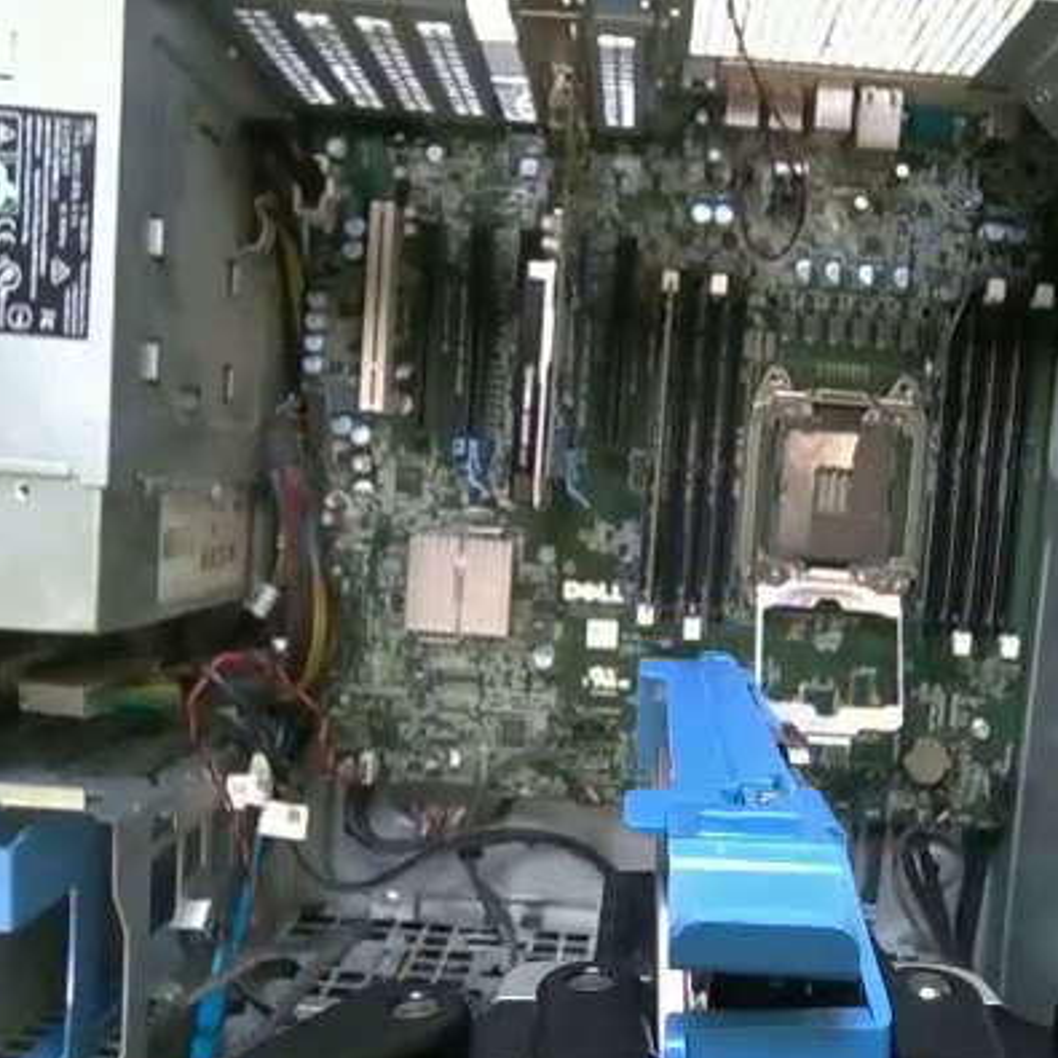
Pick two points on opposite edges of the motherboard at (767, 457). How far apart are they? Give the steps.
True span: about 31.3 cm
Endpoints: (327, 435), (1043, 471)
Span in the image = sqrt((1043 - 327)^2 + (471 - 435)^2) = 717 px
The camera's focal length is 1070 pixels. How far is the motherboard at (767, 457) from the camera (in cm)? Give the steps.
Depth = focal length * true span / span in the image = 1070 * 31.3 / 717 = 46.7 cm
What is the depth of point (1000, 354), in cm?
46.1
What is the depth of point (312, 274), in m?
0.453
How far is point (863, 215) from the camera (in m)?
0.454
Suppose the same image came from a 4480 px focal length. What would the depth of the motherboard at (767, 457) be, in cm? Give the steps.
Depth = focal length * true span / span in the image = 4480 * 31.3 / 717 = 195.6 cm
